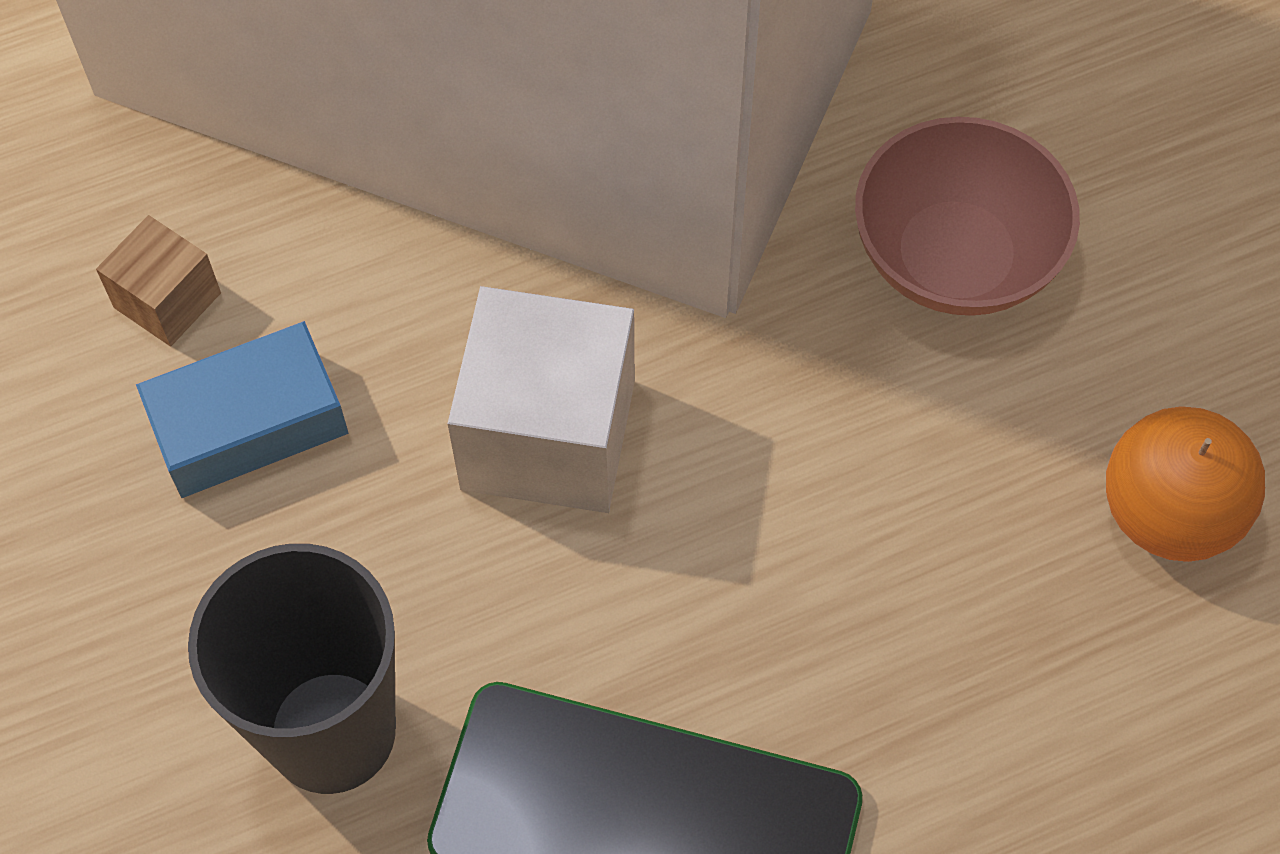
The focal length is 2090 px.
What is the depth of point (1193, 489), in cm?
79.3
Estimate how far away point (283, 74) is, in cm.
85.8
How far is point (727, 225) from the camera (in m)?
0.823
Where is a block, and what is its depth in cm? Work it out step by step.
Position in the image: (543, 399)
Endpoints: (526, 499), (557, 298)
Size in the image = √((557 − 526)² + (499 − 298)²) = 203 px
Physical size ≈ 8.4 cm
Distance = focal length × physical size ÷ size in the image = 2090 × 8.4 ÷ 203 = 86.5 cm
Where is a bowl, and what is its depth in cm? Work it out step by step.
Position in the image: (966, 215)
Endpoints: (890, 138), (1041, 289)
Size in the image = √((1041 − 890)² + (289 − 138)²) = 214 px
Physical size ≈ 9.4 cm
Distance = focal length × physical size ÷ size in the image = 2090 × 9.4 ÷ 214 = 91.8 cm
